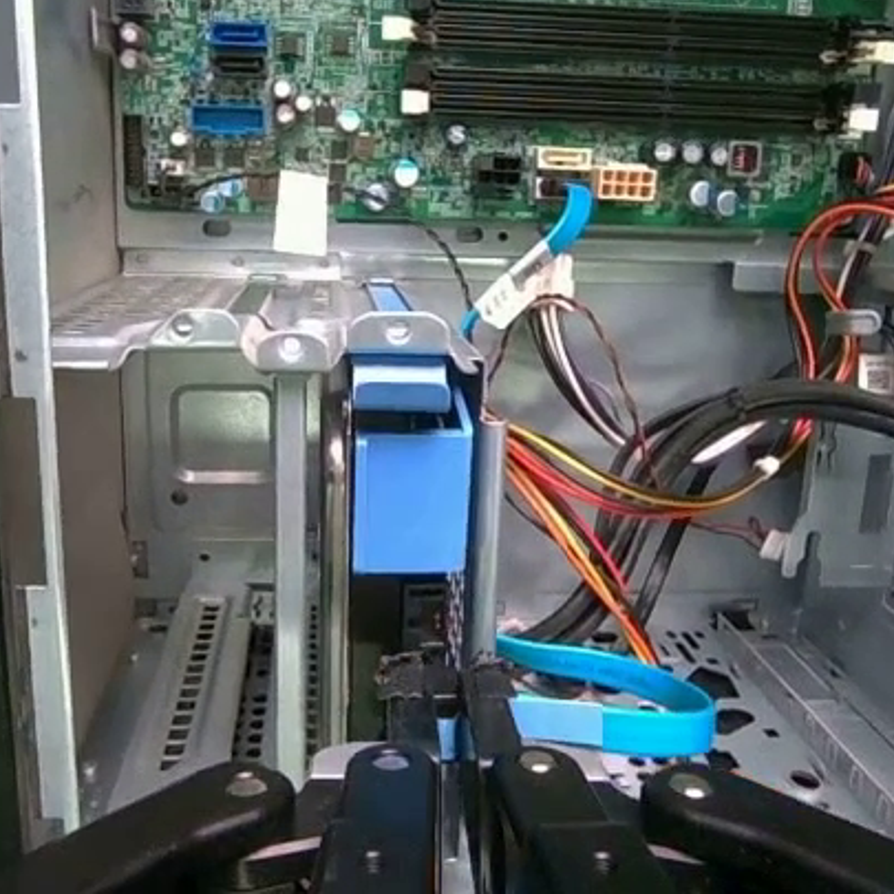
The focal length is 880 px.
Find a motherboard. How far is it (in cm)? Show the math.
Location: (458, 27)
Endpoints: (111, 32), (888, 32)
Apparent size = 888 - 111 = 777 px
Physical size ≈ 24.1 cm
Distance = focal length · physical size / apparent size = 880 · 24.1 / 777 = 27.3 cm
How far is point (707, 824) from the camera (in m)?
0.101
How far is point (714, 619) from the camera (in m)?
0.337
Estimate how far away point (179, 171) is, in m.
0.271
